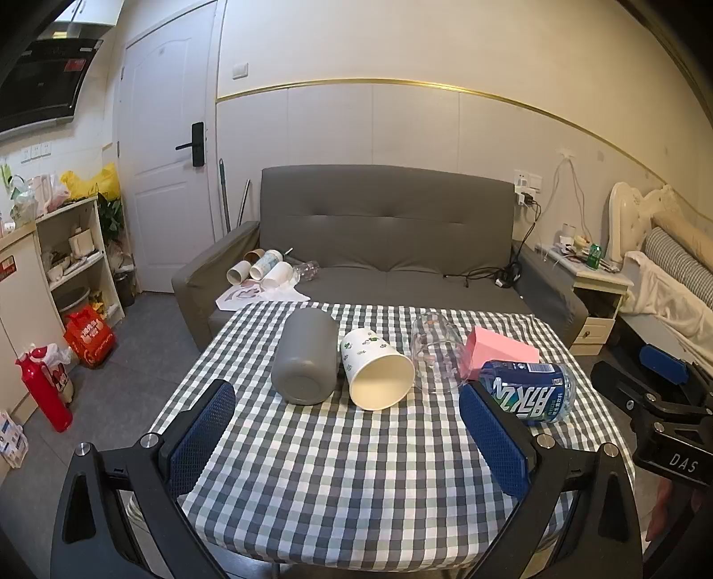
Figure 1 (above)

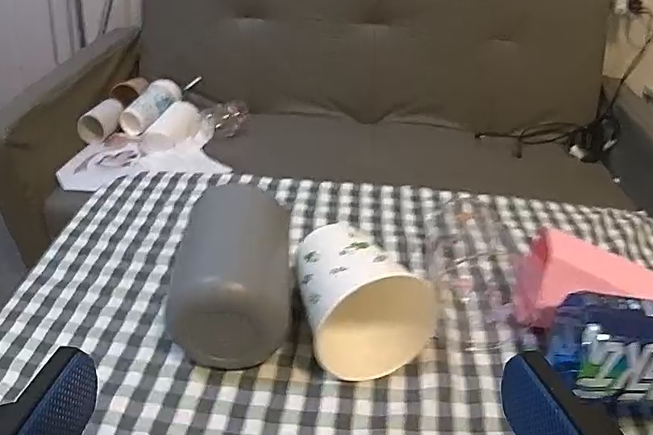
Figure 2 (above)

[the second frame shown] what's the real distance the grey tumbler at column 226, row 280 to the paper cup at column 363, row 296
I'd say 73 mm.
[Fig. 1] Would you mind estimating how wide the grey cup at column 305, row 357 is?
Somewhere near 69 mm.
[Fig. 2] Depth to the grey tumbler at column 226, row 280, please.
Maybe 252 mm.
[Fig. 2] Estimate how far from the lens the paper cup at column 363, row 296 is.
About 261 mm from the camera.
